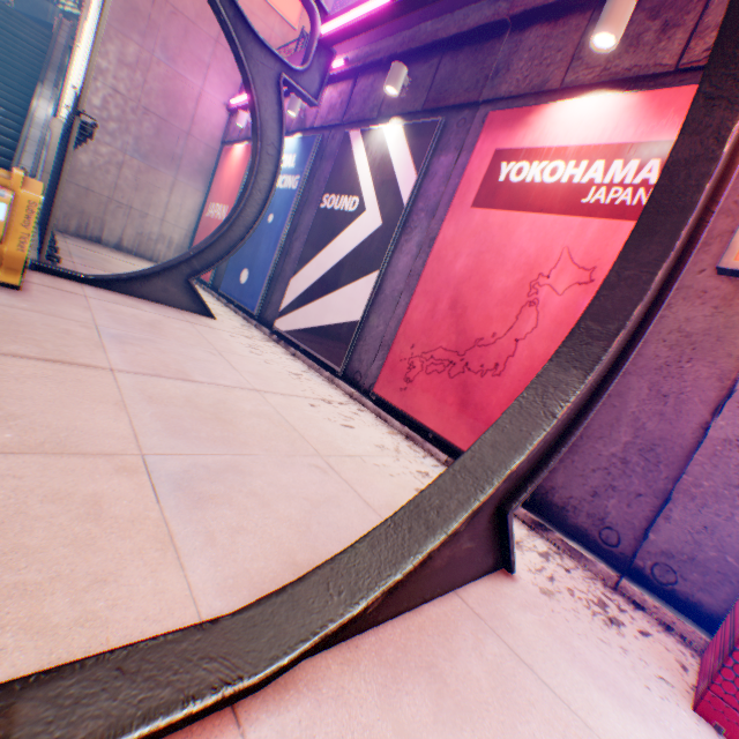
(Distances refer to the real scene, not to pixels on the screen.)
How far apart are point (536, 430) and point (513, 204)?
11.6 feet

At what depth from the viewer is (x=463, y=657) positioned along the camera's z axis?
191cm

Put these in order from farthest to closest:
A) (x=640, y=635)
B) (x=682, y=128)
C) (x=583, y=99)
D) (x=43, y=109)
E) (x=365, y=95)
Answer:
(x=43, y=109)
(x=365, y=95)
(x=583, y=99)
(x=640, y=635)
(x=682, y=128)

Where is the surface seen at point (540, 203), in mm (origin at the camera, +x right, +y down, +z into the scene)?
(2034, -1965, 4383)

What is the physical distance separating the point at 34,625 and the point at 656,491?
4.27 m

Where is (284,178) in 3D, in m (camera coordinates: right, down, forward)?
(-2.09, -4.71, 9.11)

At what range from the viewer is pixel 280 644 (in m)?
1.41

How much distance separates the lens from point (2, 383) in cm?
260

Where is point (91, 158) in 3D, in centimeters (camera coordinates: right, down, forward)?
(-850, -645, 1130)

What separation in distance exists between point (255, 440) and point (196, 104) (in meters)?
14.0

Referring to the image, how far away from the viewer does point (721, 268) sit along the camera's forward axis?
10.0ft

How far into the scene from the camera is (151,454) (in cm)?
251

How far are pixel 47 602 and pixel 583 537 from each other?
13.4 ft

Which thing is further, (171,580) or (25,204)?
(25,204)

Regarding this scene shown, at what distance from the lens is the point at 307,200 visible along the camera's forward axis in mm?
8445

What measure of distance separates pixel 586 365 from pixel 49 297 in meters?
6.19

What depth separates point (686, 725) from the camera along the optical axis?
207 centimetres

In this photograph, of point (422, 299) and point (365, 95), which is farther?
point (365, 95)

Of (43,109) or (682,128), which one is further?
(43,109)

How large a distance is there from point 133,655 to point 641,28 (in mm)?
6607

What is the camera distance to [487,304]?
4.64 m

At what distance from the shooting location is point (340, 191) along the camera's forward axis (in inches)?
289

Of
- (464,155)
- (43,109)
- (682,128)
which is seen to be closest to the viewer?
(682,128)
